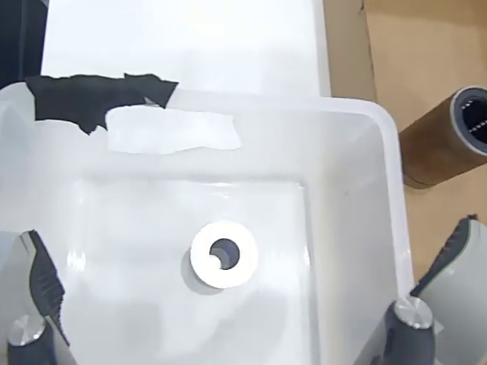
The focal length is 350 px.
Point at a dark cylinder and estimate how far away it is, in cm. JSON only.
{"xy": [469, 130], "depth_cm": 23.3}
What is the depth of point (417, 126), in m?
0.244
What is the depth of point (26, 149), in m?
0.177
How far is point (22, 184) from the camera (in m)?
0.174
